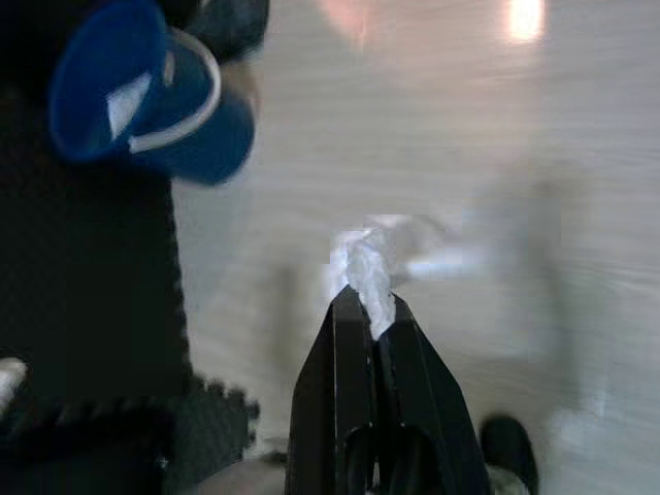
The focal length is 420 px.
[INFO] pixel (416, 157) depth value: 796 millimetres
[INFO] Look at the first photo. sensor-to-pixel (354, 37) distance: 910 millimetres
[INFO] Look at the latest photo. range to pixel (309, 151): 891 millimetres
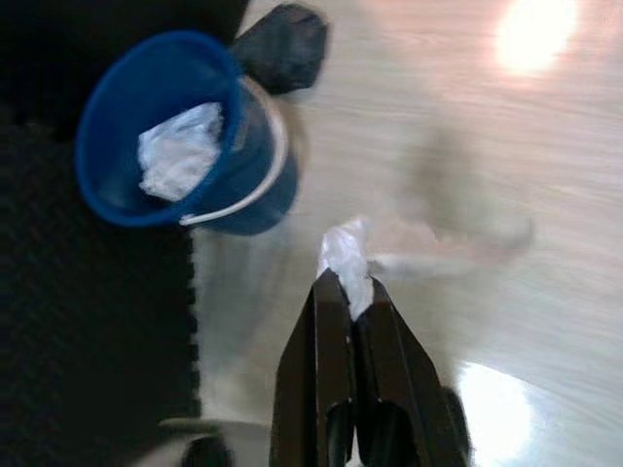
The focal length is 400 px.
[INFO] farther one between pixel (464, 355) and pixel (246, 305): pixel (246, 305)
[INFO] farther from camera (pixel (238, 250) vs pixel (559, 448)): pixel (238, 250)
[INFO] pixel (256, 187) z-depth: 669 millimetres
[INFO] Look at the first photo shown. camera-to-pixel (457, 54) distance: 820 millimetres
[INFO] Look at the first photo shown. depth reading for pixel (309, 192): 865 millimetres
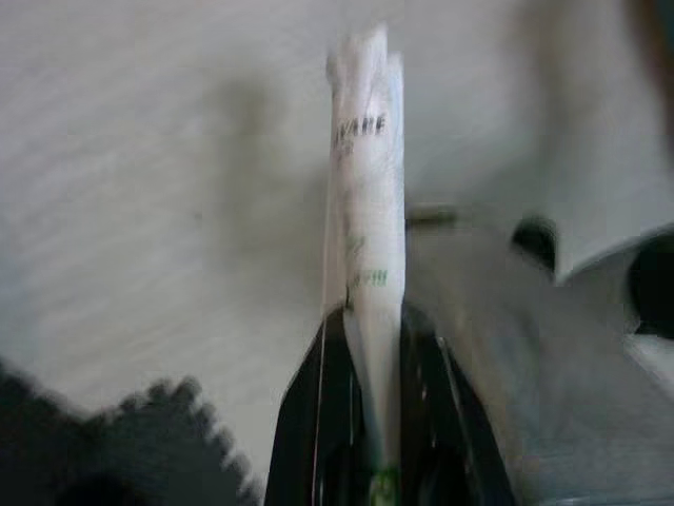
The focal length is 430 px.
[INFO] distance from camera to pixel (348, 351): 86 millimetres
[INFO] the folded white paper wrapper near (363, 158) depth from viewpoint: 124 millimetres
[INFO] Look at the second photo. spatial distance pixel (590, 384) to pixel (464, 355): 171 millimetres
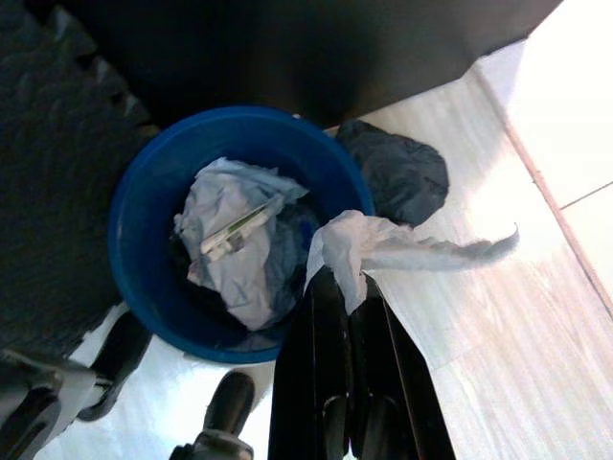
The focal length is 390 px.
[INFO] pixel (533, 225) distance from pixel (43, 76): 858 millimetres
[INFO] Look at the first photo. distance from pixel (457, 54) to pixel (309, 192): 398 millimetres
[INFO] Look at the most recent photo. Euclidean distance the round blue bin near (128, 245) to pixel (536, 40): 1000 millimetres
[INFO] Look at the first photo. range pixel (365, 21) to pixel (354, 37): 43 millimetres
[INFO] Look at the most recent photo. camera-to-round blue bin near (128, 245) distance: 466 millimetres
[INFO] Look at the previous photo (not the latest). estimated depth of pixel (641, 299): 350 millimetres
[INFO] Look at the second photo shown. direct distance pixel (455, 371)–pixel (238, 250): 487 millimetres
